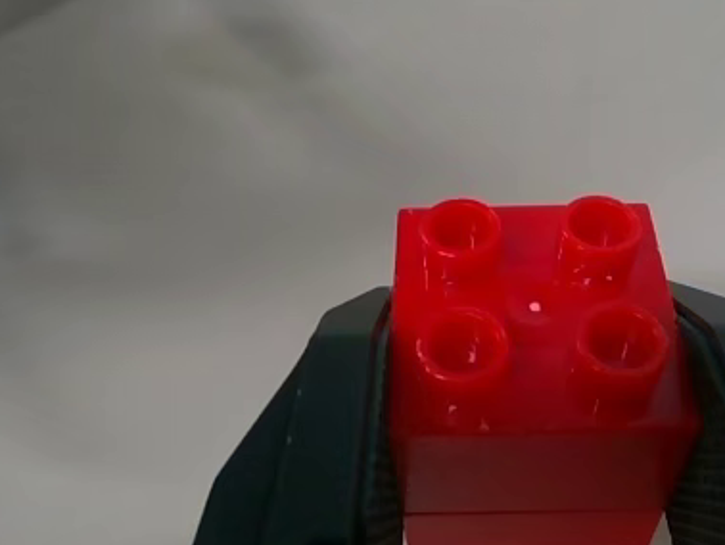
How far away does the point at (332, 331) sit from the point where this was shot?
(A) 1.8 inches
(B) 3.0 inches
(B)
Given 2 inches, is the point at (614, 421) nearer the camera than that?
(A) No
(B) Yes
(A)
Less than 5 inches between the lens and the point at (637, 229)?
(A) Yes
(B) No
(A)
